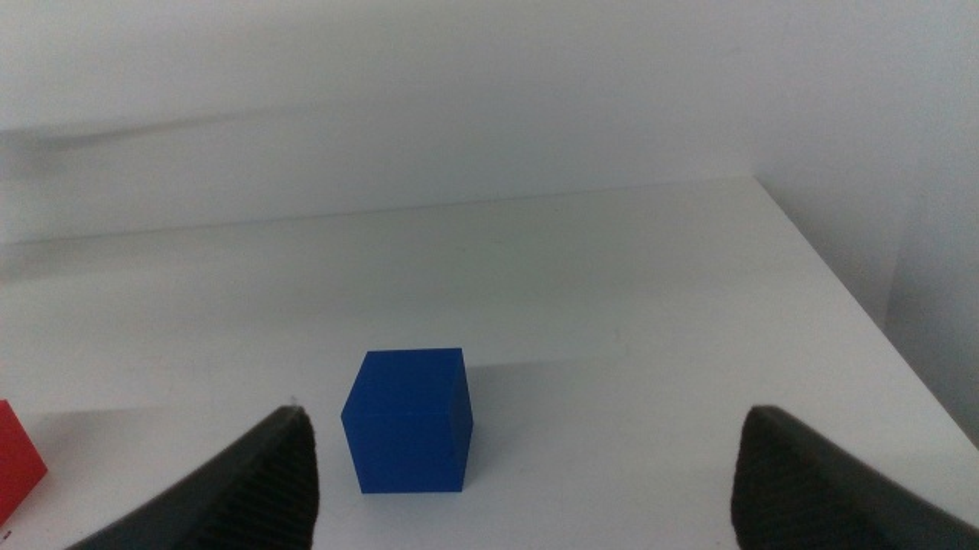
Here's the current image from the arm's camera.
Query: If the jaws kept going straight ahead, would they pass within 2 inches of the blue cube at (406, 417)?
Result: No
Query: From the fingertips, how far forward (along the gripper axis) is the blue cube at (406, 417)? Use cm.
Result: The blue cube at (406, 417): 16.5 centimeters.
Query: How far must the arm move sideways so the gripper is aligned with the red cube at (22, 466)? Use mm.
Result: Estimate: 247 millimeters to the left.
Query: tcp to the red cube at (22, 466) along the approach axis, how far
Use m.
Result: 0.197 meters.
